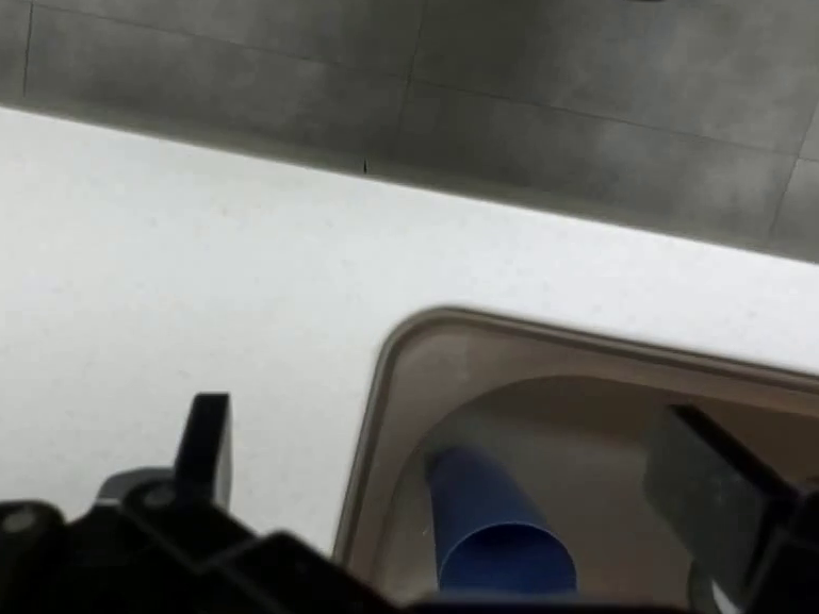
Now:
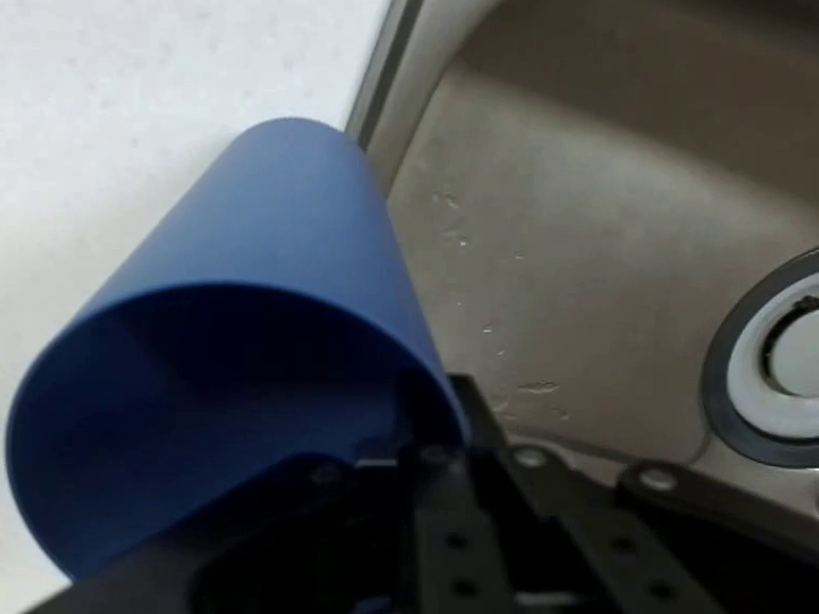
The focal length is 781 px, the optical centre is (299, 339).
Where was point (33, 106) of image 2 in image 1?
hidden
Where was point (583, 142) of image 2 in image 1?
[544, 437]
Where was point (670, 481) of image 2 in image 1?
on the gripper
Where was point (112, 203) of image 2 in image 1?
hidden
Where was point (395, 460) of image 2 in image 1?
on the gripper
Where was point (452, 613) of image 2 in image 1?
on the gripper
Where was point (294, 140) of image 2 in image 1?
hidden
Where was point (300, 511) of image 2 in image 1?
on the gripper
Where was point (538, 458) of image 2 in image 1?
on the gripper
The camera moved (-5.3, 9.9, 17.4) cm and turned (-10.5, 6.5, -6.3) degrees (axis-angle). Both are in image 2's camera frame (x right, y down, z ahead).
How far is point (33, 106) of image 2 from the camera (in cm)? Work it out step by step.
In image 1: hidden, so can't triangulate
Depth ~ 28.2 cm
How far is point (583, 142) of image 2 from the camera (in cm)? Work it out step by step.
In image 1: (544, 437)
Lens distortion: small
Corrected for the turn = (544, 437) rotated by (10.5, -6.5, 6.3) degrees = (444, 313)
Shift in y = 313 - 142 = 171 px
Pixels from centre = 313 - 339 = -26 px
Depth = (focal length * move down - pixels from centre * move ahead) / shift = (781 * 9.9 - (-26) * 17.4) / 171 = (7731.9 - (-452.4)) / 171 = 8184.3 / 171 = 47.9 cm
